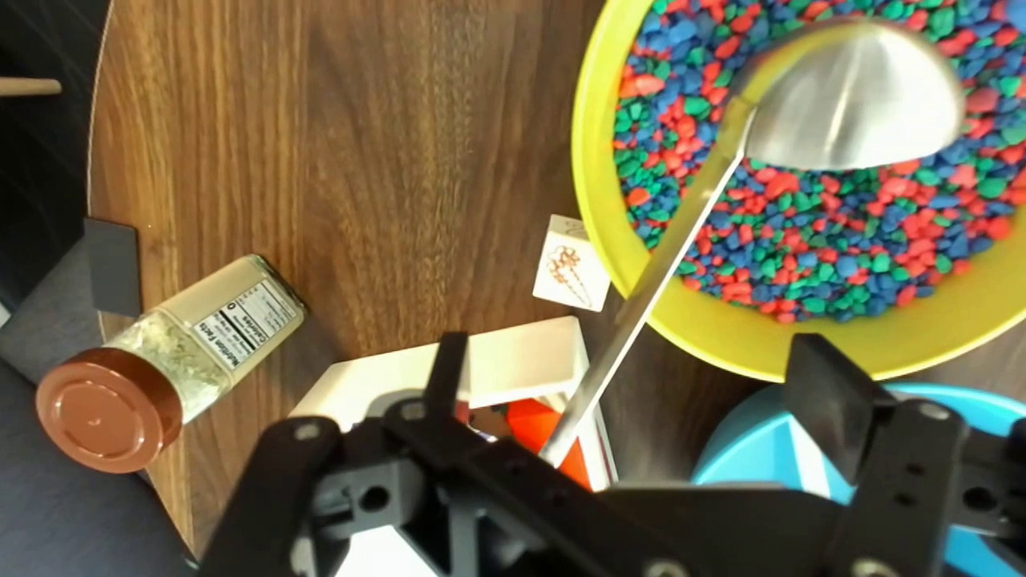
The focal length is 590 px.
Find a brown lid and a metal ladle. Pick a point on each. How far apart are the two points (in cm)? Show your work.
Brown lid: pixel (108, 405), depth: about 19.8 cm
Metal ladle: pixel (846, 102), depth: about 15.6 cm
Difference across the image: about 24.2 cm
Depth difference = 19.8 - 15.6 = 4.2 cm
Distance = sqrt(difference across the image^2 + depth difference^2) = sqrt(24.2^2 + 4.2^2) = 24.6 cm
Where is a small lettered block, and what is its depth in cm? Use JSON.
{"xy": [571, 281], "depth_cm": 24.7}
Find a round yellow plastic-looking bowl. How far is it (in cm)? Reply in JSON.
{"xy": [927, 331], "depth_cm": 21.0}
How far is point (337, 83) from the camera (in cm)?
25.6
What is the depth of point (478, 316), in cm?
29.0
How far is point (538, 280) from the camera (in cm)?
24.8
